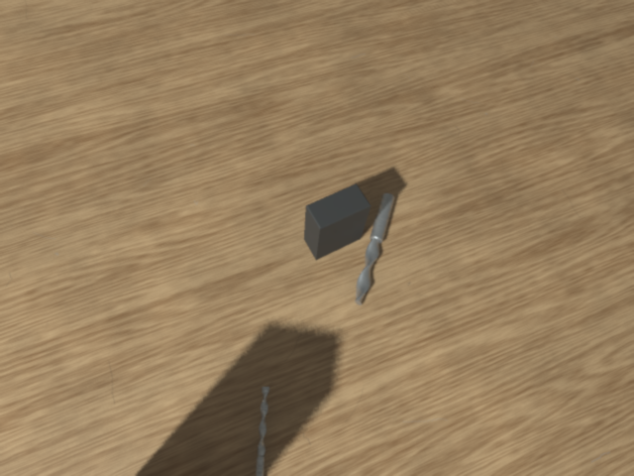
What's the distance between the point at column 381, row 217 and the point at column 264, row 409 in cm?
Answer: 15.9 centimetres
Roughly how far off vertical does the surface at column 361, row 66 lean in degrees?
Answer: 90 deg
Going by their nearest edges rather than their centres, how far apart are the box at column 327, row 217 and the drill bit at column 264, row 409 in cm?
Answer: 9.5 centimetres
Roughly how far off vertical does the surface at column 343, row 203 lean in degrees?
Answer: 90 deg
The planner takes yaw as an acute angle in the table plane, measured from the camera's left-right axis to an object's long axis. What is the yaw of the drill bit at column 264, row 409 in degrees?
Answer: 89 deg
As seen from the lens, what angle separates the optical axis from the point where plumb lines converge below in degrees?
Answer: 25 deg
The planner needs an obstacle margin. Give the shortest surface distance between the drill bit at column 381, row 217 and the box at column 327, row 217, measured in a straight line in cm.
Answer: 0.6 centimetres
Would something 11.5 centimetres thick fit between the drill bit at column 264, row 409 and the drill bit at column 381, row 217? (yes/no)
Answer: no
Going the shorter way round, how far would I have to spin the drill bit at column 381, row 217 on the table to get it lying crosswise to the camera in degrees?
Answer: 73 deg
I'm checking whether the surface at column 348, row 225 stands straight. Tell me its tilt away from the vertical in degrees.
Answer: 0 deg
